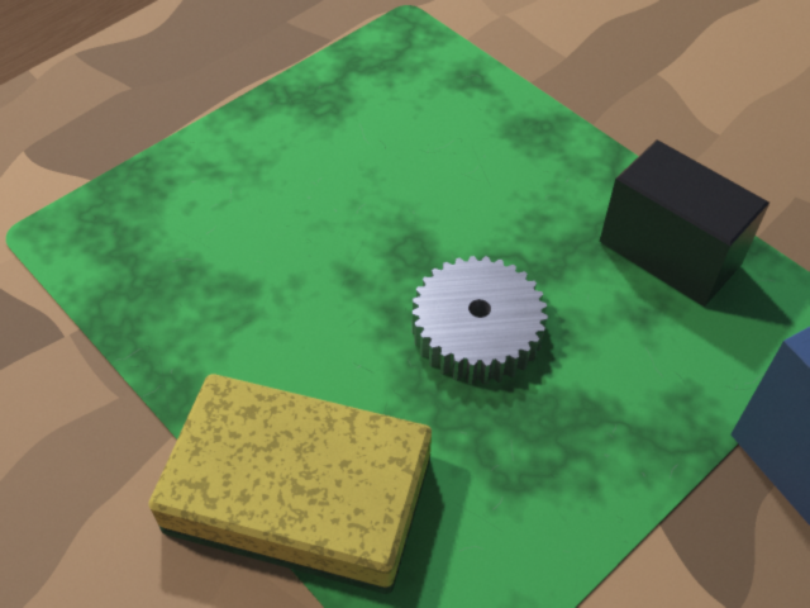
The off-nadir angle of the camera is 36 degrees.
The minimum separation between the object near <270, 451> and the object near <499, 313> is 0.04 m.
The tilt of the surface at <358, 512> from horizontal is 0 degrees.
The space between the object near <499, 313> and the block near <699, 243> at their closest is 0.05 m.
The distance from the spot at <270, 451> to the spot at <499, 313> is 0.11 m.
